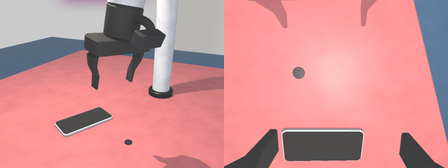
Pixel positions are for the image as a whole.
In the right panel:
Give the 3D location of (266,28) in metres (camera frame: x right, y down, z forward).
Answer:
(-0.104, -0.084, 0.249)

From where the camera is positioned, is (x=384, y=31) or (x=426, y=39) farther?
(x=426, y=39)

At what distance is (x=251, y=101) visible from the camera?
0.960 feet

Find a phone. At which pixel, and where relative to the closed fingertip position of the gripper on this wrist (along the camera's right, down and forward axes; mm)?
(322, 144), offset (-28, 81, 214)

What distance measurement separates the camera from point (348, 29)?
0.255 m

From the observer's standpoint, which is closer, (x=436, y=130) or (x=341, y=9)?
(x=341, y=9)

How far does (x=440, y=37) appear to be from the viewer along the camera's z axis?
1091 millimetres

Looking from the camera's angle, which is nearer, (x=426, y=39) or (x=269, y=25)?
(x=269, y=25)

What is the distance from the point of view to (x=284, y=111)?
30.3cm

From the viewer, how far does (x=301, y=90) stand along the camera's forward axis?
28.9 centimetres

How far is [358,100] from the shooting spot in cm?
30.2

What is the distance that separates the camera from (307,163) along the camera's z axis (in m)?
0.352

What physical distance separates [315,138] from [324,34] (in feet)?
0.642

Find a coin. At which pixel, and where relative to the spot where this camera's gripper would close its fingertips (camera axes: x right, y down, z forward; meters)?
(298, 73), offset (-0.064, -0.058, 0.164)

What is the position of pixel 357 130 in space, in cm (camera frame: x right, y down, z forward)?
(4.2, 9.0, 31.8)

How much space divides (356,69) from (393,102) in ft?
0.323

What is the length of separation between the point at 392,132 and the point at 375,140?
0.124ft

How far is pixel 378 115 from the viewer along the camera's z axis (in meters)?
0.316

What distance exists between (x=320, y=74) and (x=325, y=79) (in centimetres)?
1.3
